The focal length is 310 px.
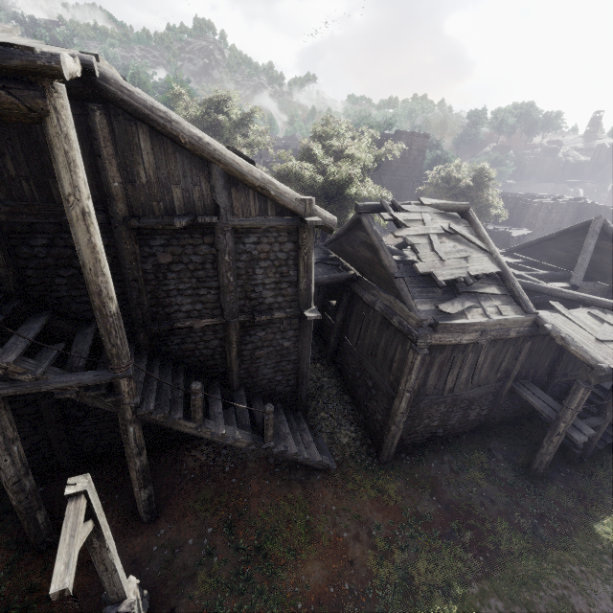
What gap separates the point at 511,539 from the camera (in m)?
9.30

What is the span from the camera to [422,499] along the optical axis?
10.2 metres

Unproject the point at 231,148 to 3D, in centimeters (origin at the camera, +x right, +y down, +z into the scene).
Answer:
(-194, -407, 792)

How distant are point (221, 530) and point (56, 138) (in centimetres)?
996

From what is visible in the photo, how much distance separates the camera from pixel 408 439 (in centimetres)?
1147

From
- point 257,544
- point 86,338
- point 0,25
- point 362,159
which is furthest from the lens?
point 362,159

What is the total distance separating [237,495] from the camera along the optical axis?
961 centimetres

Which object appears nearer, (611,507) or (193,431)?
(193,431)

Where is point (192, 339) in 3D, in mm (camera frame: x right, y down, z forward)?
(-3437, 1001, 9281)

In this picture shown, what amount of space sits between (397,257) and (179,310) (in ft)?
38.1

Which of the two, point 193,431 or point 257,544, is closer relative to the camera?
point 193,431

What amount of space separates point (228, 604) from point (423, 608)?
15.8ft

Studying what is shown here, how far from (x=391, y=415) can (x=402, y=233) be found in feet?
20.7

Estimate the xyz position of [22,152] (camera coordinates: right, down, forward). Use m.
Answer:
(-5.83, -3.16, 6.30)

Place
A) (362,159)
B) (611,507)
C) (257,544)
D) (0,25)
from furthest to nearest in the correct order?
(362,159) > (611,507) > (257,544) > (0,25)

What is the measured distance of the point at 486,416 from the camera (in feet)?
41.3

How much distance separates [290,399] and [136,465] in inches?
217

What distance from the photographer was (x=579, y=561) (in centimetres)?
879

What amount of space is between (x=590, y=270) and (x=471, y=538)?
1591 centimetres

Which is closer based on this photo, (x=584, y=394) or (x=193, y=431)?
(x=193, y=431)

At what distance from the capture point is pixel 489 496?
10.5 meters

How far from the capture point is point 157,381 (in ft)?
26.4

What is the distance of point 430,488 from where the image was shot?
10453 millimetres
